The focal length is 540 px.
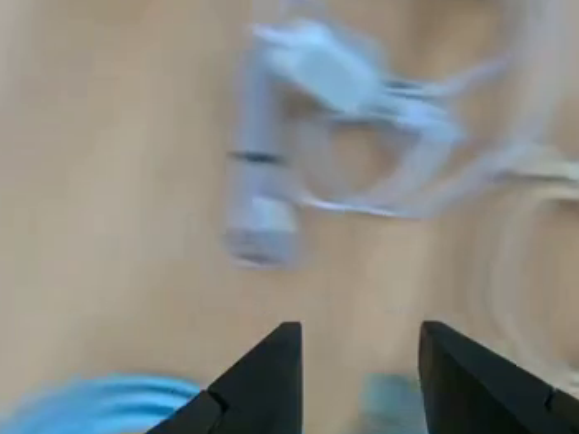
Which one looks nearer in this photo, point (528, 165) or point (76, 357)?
point (76, 357)

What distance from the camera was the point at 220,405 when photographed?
0.069 metres

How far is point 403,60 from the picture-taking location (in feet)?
0.990

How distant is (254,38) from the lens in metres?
0.282

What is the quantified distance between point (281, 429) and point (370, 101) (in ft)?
0.696

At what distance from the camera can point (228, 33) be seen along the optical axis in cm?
27.9

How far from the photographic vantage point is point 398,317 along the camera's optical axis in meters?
0.280

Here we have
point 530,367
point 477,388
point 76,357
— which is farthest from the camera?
point 530,367

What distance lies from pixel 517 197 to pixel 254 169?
0.150 metres

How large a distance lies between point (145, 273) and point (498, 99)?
222mm

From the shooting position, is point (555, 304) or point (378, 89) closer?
point (378, 89)

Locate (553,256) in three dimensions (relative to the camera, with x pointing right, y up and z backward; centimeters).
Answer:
(15.6, -2.3, -30.8)

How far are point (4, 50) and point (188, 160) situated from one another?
0.096 metres

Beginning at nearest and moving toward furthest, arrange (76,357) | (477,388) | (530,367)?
(477,388)
(76,357)
(530,367)

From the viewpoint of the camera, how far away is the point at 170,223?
259mm

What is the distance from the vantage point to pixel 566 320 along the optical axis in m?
0.305

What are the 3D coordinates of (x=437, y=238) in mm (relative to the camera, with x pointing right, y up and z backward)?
(82, -12, -291)

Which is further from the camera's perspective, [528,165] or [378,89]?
[528,165]

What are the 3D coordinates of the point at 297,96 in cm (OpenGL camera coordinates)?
(0.5, 6.2, -28.0)

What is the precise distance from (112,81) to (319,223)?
12.2 cm

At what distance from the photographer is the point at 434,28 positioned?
309 millimetres

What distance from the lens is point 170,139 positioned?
0.868 feet

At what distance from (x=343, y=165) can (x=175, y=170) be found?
0.284ft
